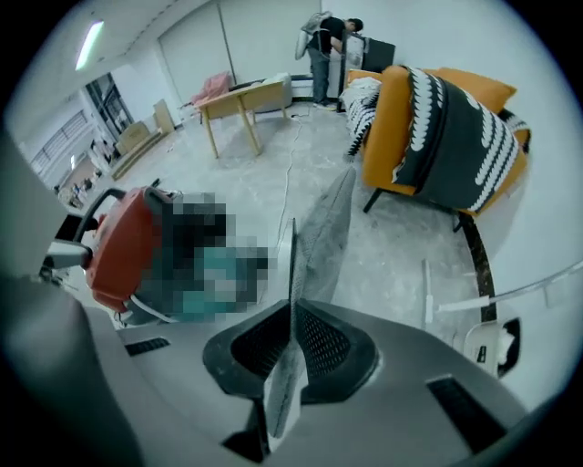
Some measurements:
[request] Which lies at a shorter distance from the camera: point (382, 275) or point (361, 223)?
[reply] Point (382, 275)
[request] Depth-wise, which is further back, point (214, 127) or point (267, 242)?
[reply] Point (214, 127)
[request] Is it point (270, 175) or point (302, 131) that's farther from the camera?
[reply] Point (302, 131)
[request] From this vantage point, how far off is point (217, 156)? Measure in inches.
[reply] 40.4 in
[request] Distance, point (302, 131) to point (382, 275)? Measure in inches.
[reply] 51.2 in
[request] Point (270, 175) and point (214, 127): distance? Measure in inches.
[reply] 76.1 in
